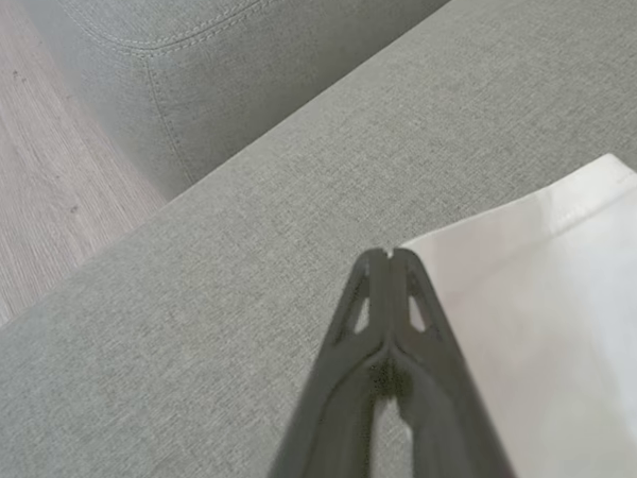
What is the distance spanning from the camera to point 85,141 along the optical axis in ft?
2.737

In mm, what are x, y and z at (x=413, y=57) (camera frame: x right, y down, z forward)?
(51, -97, 270)

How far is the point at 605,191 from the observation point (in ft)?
0.606

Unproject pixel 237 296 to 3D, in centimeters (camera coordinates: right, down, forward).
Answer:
(-3.2, 2.3, 21.7)

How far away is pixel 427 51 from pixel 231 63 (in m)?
0.167

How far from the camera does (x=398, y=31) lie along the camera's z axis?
0.420m

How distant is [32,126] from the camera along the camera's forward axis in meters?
0.878

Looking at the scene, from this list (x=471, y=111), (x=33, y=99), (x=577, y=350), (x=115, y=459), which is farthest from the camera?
(x=33, y=99)

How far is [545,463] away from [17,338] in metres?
0.228

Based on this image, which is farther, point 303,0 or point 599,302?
point 303,0

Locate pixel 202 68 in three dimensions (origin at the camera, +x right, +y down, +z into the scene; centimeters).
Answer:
(-8.2, -12.2, 37.8)

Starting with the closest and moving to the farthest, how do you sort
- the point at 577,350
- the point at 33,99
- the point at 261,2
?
the point at 577,350 → the point at 261,2 → the point at 33,99

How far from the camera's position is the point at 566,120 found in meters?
0.210

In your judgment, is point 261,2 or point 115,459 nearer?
point 115,459

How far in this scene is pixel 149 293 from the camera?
0.235 m

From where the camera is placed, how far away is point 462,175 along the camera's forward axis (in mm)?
212

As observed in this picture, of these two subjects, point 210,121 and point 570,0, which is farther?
point 210,121

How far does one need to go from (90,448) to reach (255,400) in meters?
0.065

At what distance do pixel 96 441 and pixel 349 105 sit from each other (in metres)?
0.184

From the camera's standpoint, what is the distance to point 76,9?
0.410 m

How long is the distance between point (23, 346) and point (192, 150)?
205 mm

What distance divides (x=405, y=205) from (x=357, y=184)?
26 mm

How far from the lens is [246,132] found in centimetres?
41.0
